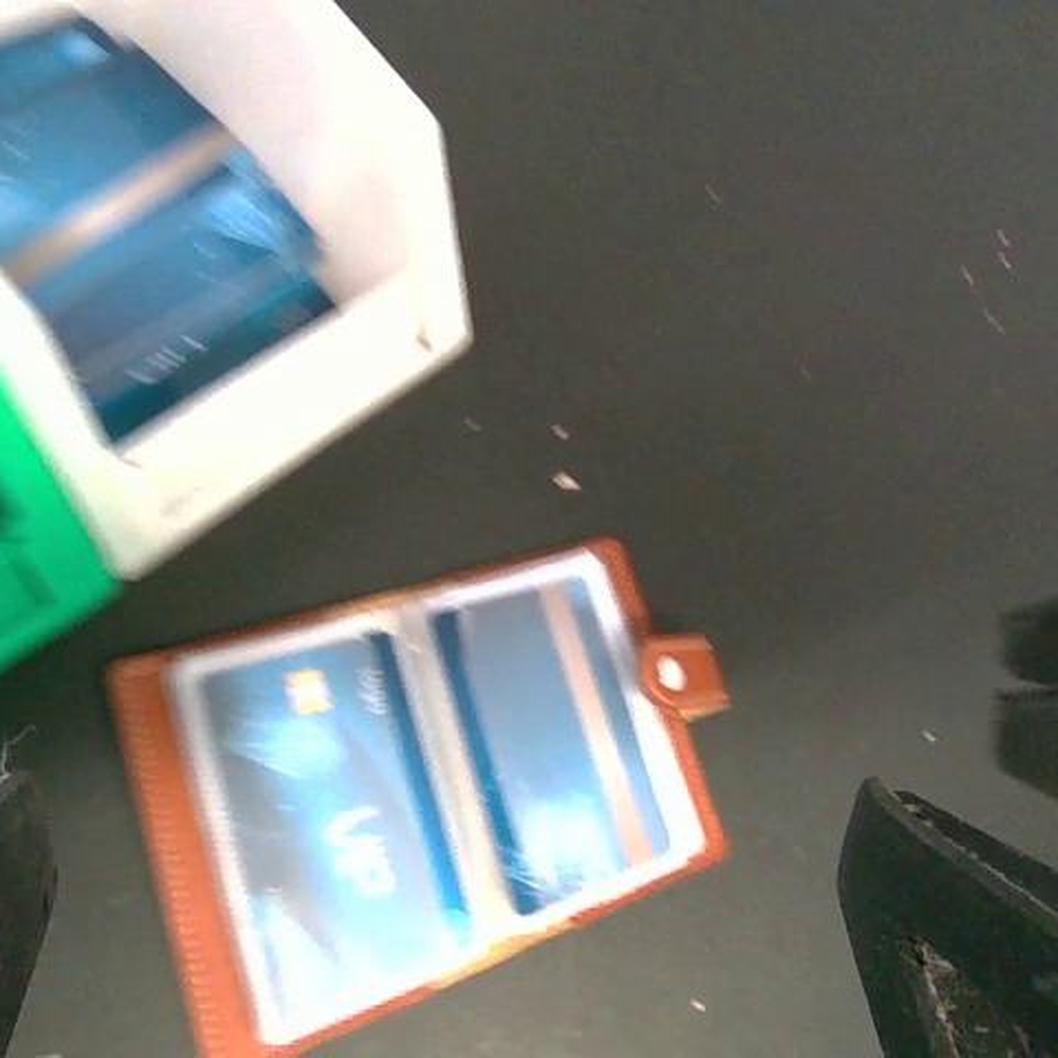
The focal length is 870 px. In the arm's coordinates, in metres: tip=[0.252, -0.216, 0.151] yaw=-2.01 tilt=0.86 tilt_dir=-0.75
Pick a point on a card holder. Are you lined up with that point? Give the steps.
Card holder: at (393, 787)
Where the gripper would land, going straight down: (271, 845)
Offset right in the image ~ 0.031 m
Offset up in the image ~ 0.014 m
Image right, in the arm's axes = (cos(yaw), sin(yaw)) = (cos(-2.01), sin(-2.01)) = (-0.425, -0.905)
Image up, in the arm's axes = (-sin(yaw), cos(yaw)) = (0.905, -0.425)
Move = offset right * image right + offset up * image up = 0.031 * (-0.425, -0.905) + 0.014 * (0.905, -0.425) = (-0.001, -0.034) m
New position = tip + move = (0.252, -0.216) + (-0.001, -0.034) = (0.251, -0.250) m
Distance to move = sqrt((-0.001)**2 + (-0.034)**2) = 0.034 m
Lined up (within 0.02 m)? 0.034 >= 0.02, so no
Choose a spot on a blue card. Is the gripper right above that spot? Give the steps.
Blue card: at (532, 671)
Where the gripper would land, going straight down: (271, 845)
Offset right in the image ~ 0.071 m
Offset up in the image ~ 0.049 m
Image right, in the arm's axes = (cos(yaw), sin(yaw)) = (cos(-2.01), sin(-2.01)) = (-0.425, -0.905)
Image up, in the arm's axes = (-sin(yaw), cos(yaw)) = (0.905, -0.425)
Move = offset right * image right + offset up * image up = 0.071 * (-0.425, -0.905) + 0.049 * (0.905, -0.425) = (0.014, -0.085) m
New position = tip + move = (0.252, -0.216) + (0.014, -0.085) = (0.266, -0.301) m
Distance to move = sqrt(0.014**2 + (-0.085)**2) = 0.086 m
Lined up (within 0.02 m)? 0.086 >= 0.02, so no
